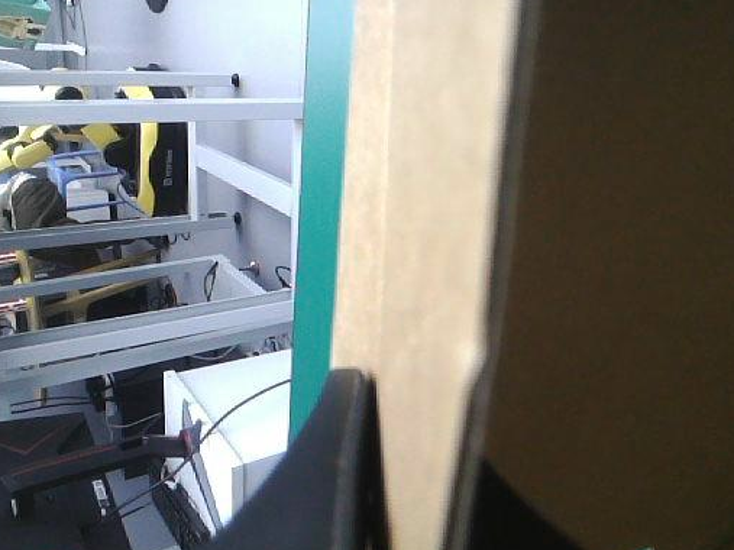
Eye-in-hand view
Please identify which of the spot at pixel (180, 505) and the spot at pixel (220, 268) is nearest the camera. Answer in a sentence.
In this photo, of the spot at pixel (180, 505) and the spot at pixel (220, 268), the one closer to the camera is the spot at pixel (180, 505).
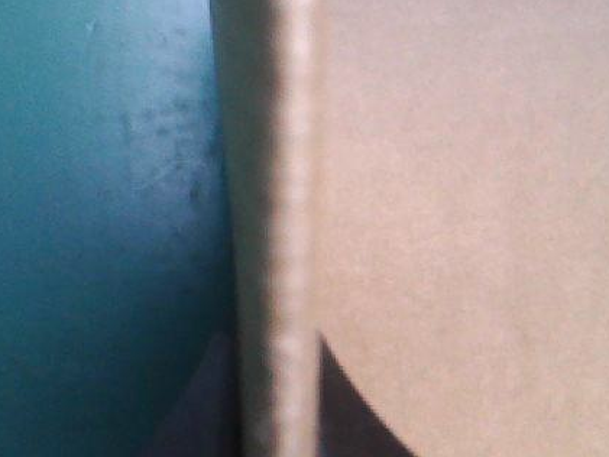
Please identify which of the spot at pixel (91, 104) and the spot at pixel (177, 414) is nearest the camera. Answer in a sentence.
In this photo, of the spot at pixel (91, 104) and the spot at pixel (177, 414), the one closer to the camera is the spot at pixel (177, 414).
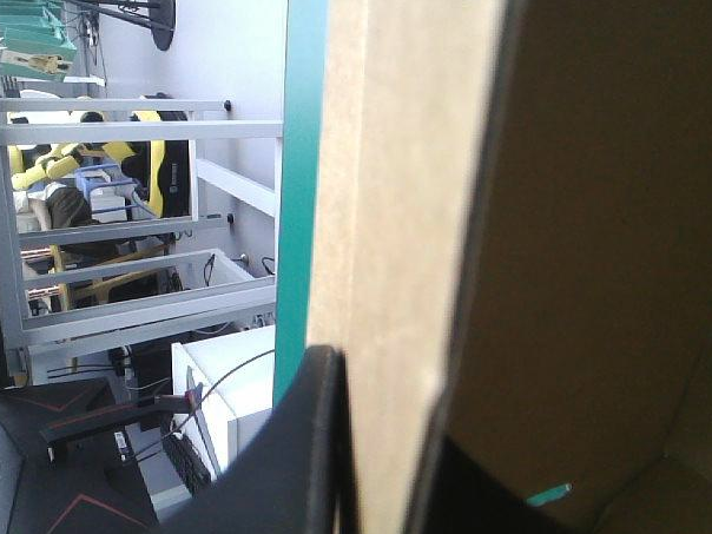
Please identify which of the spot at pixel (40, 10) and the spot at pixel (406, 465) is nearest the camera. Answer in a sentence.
In this photo, of the spot at pixel (40, 10) and the spot at pixel (406, 465), the one closer to the camera is the spot at pixel (406, 465).
